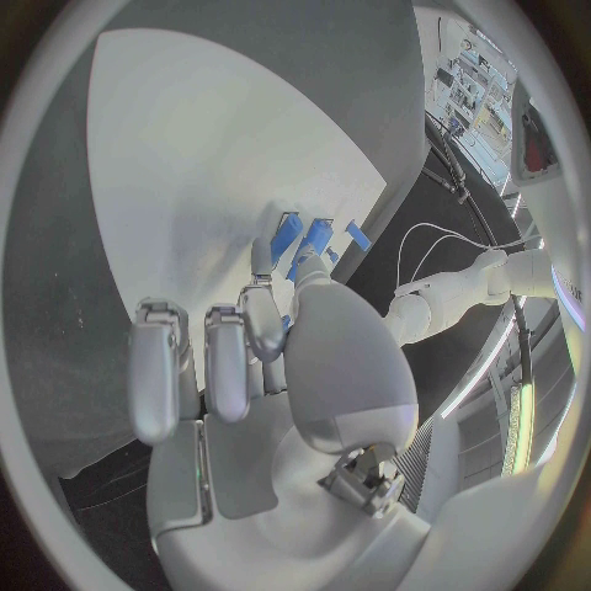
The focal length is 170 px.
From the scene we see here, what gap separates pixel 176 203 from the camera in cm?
7.1

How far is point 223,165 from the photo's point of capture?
0.076m

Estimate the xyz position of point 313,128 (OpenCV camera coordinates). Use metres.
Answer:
(0.017, -0.095, 0.096)

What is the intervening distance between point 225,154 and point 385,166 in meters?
0.270

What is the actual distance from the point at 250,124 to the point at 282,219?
72 mm

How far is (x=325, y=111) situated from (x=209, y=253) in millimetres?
119

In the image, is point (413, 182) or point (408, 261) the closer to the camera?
point (413, 182)

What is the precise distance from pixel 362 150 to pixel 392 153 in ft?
0.373

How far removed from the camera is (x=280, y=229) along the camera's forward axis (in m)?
0.135

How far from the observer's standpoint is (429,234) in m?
0.514

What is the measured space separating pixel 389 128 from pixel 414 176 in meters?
0.434

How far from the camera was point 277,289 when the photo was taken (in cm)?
23.6

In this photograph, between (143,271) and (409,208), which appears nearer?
(143,271)

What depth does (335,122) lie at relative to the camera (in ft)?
0.339

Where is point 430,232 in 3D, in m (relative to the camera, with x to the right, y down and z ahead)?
(0.568, -0.203, 0.510)

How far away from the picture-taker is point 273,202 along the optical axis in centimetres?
12.2

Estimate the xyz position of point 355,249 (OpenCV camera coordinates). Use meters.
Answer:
(0.187, -0.104, 0.446)

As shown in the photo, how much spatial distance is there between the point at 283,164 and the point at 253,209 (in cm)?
3.4

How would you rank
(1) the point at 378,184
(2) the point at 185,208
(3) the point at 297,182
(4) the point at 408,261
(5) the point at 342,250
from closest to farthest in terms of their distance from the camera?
(2) the point at 185,208 → (3) the point at 297,182 → (1) the point at 378,184 → (5) the point at 342,250 → (4) the point at 408,261

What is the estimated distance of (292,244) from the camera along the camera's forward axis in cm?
15.6

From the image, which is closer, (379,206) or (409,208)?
(379,206)

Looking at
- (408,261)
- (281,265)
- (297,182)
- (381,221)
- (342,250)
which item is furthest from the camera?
(408,261)

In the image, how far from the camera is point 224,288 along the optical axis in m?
0.149
